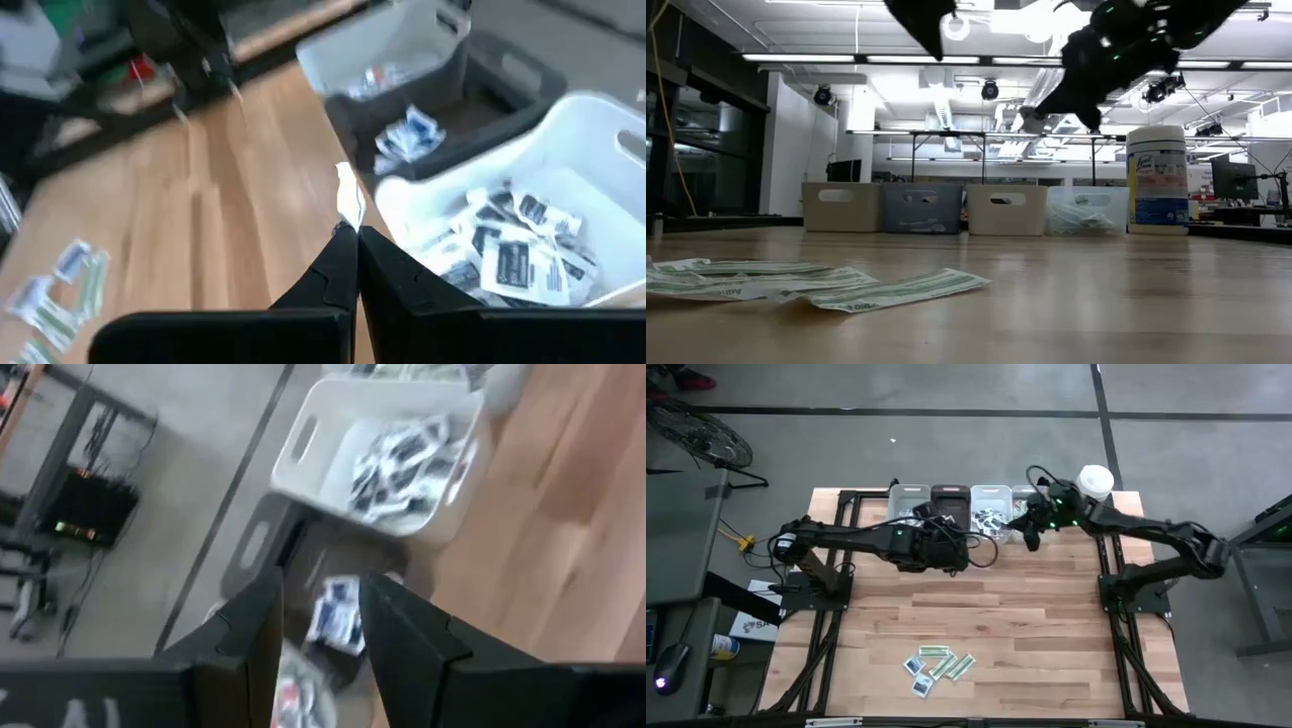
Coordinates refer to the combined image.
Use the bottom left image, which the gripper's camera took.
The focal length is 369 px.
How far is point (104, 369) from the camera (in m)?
3.97
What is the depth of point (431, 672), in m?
0.06
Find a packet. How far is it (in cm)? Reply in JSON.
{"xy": [338, 617], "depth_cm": 38.4}
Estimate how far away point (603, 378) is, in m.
0.31
